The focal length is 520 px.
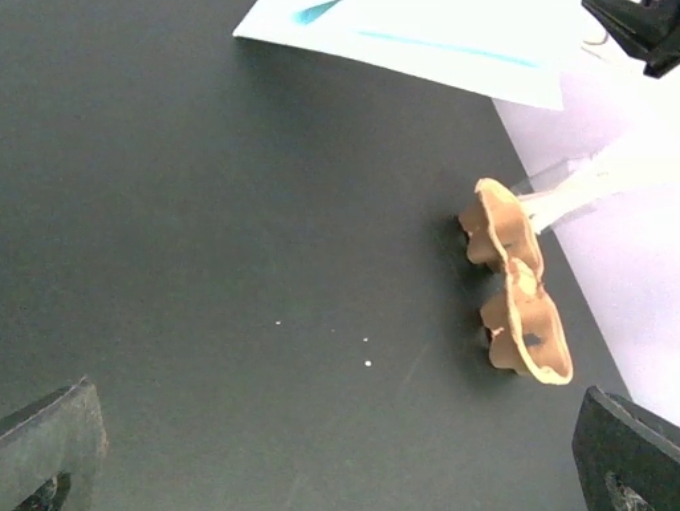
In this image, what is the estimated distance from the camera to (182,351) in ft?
0.89

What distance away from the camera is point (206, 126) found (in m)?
0.35

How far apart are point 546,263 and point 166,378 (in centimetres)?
57.1

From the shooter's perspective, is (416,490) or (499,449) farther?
(499,449)

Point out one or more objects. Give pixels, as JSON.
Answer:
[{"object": "carrier", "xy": [518, 301]}]

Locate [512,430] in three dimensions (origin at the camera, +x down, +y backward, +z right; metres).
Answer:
(0.155, -0.466, 0.153)

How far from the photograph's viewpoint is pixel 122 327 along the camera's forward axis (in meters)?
0.25

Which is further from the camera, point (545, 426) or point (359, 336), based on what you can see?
point (545, 426)

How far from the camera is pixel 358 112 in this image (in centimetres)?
49.9

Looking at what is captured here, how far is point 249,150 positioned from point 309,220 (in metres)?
0.07

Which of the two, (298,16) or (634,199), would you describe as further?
(634,199)

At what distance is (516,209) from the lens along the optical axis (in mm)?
575

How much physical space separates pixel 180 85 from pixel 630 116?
2.186ft

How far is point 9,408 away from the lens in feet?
0.68

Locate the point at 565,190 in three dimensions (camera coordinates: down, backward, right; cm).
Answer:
(-8.0, -63.4, 27.6)

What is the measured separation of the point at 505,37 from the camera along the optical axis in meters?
0.35

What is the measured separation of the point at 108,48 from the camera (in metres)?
0.31

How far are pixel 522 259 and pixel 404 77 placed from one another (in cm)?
25.0
